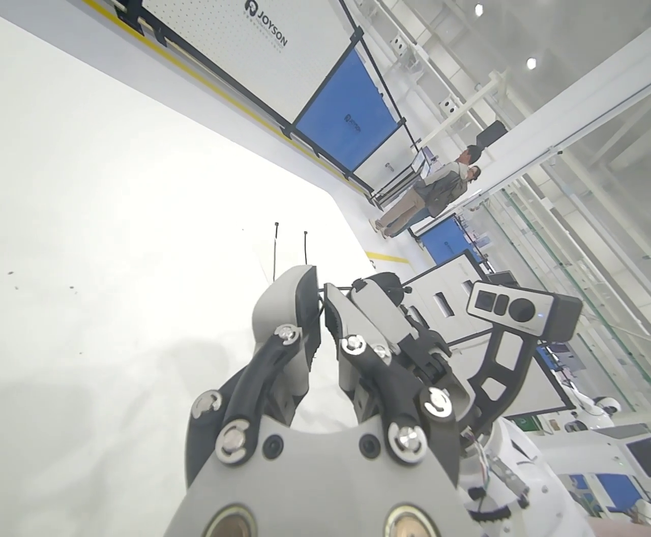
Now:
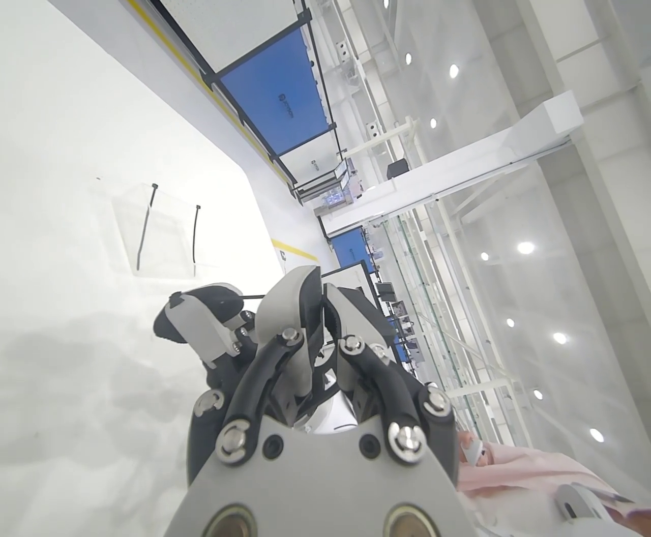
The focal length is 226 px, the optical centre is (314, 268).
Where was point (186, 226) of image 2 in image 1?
[300, 249]
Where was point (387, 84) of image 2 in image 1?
[456, 51]
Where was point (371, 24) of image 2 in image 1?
[423, 2]
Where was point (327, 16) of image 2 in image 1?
[377, 21]
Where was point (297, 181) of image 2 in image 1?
[373, 189]
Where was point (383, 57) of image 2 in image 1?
[445, 26]
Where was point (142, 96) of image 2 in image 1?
[255, 160]
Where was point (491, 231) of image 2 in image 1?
out of view
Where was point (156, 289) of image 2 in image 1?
hidden
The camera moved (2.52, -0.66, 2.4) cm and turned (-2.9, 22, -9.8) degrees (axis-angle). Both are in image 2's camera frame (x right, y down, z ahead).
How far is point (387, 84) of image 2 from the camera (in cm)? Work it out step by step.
Same point in image 1: (456, 51)
Lens distortion: small
With the camera's turn undone = (456, 51) rotated by (2.9, -22, 9.8) degrees = (388, 85)
Disparity in x = 388 - 387 = 1 px, too small to triangulate
Depth ~ 385.7 cm
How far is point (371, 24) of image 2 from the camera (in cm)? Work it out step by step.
Same point in image 1: (423, 2)
Lens distortion: small
With the camera's turn undone = (423, 2) rotated by (2.9, -22, 9.8) degrees = (372, 26)
Disparity in y = 26 - 24 = 2 px, too small to triangulate
Depth ~ 373.1 cm
